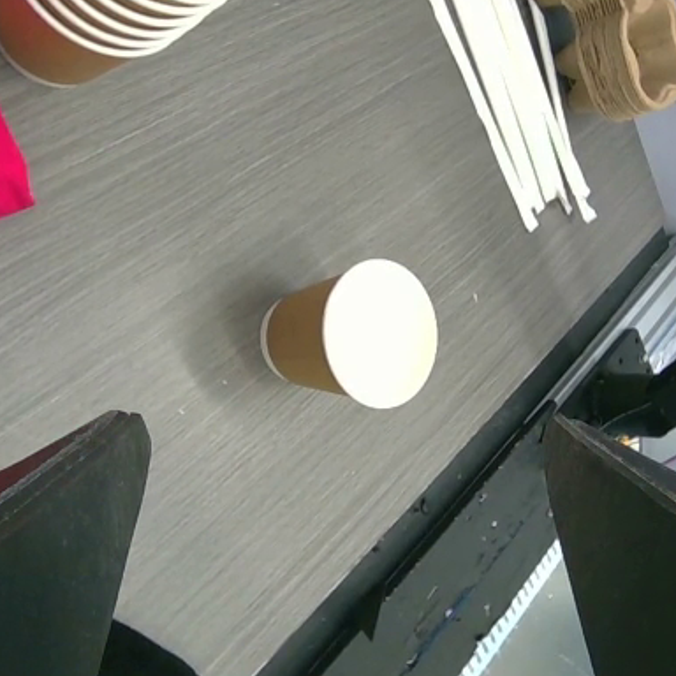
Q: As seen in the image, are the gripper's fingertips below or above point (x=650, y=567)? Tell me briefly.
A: In the image, the gripper's fingertips are above point (x=650, y=567).
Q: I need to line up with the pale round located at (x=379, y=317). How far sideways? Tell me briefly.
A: About 0.7 inches right, I think.
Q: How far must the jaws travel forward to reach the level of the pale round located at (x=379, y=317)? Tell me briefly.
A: The pale round located at (x=379, y=317): 7.5 inches.
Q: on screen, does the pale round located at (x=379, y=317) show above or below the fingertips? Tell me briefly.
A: In the photo, the pale round located at (x=379, y=317) is above the fingertips.
